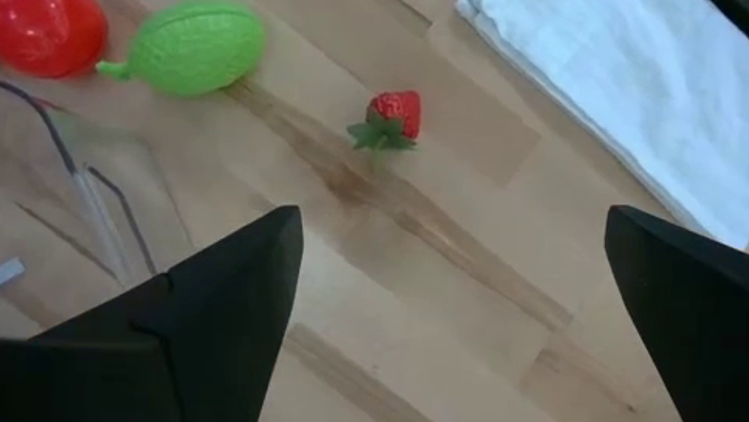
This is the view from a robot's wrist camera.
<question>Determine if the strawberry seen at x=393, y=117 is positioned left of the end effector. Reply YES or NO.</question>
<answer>YES</answer>
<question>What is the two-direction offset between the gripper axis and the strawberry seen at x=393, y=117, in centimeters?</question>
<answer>Go 3 cm left and 3 cm down.</answer>
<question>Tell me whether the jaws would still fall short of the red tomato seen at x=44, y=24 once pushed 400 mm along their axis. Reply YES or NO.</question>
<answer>NO</answer>
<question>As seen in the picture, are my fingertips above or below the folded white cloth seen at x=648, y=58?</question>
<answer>In the picture, the fingertips are below the folded white cloth seen at x=648, y=58.</answer>
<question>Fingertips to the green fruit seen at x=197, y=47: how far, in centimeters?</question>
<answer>Roughly 20 cm.</answer>
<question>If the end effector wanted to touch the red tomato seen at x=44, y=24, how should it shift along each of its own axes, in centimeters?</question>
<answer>The gripper should go 20 cm left, 2 cm up and 16 cm forward.</answer>
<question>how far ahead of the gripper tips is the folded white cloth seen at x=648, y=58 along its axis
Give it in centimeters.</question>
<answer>About 22 cm along the axis.</answer>
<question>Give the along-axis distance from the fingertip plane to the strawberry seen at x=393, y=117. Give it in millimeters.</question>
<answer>The strawberry seen at x=393, y=117: 165 mm.</answer>
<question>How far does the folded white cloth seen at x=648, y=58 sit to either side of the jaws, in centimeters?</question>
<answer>13 cm right, more or less.</answer>
